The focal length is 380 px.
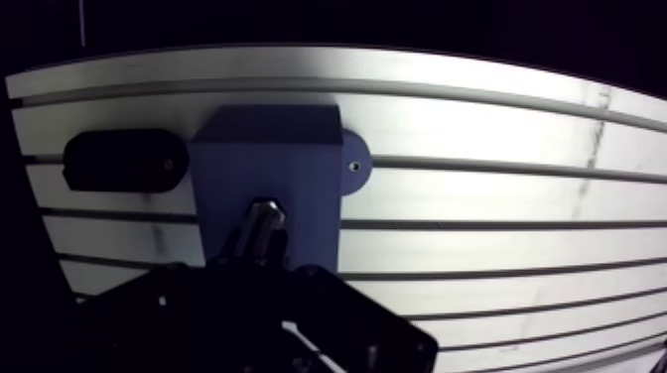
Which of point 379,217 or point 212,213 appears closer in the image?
point 212,213

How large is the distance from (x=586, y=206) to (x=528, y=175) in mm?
75

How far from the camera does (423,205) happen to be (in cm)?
26.8

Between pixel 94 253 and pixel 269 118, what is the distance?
21.7 cm

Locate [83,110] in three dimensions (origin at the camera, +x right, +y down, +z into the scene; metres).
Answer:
(-0.178, -0.063, 0.229)

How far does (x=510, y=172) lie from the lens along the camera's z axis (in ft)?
0.84

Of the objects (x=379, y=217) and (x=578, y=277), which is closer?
(x=379, y=217)

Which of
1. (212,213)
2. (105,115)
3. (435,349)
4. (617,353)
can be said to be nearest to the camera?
(435,349)

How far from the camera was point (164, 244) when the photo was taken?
0.931 feet

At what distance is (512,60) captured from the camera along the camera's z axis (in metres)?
0.22

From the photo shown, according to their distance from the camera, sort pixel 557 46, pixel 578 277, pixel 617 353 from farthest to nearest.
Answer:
1. pixel 617 353
2. pixel 578 277
3. pixel 557 46

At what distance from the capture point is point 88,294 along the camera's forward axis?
1.035 ft

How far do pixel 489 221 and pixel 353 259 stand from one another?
0.11m

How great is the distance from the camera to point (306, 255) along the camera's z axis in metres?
0.20

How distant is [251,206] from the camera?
182mm

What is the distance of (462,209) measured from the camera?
27.0 cm

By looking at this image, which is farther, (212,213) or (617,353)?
(617,353)

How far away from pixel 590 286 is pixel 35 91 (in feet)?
1.75

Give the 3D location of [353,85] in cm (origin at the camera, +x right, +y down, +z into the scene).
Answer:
(1.5, -7.0, 23.3)

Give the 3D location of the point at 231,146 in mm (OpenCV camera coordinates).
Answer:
(-45, -23, 170)

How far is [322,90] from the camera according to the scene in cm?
23.2

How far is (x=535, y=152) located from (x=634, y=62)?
0.12 m

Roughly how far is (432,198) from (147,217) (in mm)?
218
